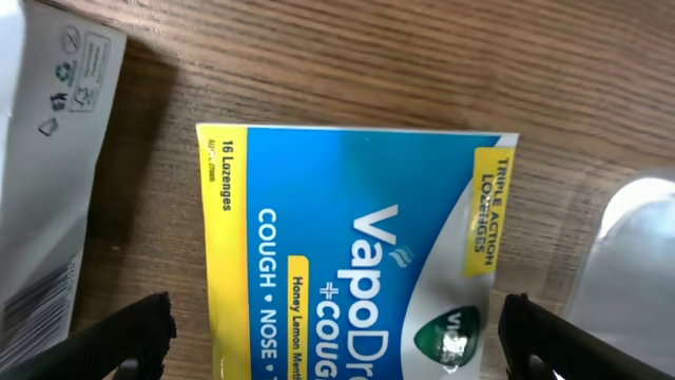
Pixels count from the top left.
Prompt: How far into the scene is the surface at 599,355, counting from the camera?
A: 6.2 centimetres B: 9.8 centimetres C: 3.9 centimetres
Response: A

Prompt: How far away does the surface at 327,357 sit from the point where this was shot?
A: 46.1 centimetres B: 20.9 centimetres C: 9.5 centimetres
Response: C

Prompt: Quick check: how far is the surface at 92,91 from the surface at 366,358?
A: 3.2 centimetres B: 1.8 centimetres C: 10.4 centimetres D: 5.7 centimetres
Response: C

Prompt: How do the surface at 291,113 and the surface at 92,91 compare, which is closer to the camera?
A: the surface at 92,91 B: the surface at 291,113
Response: A

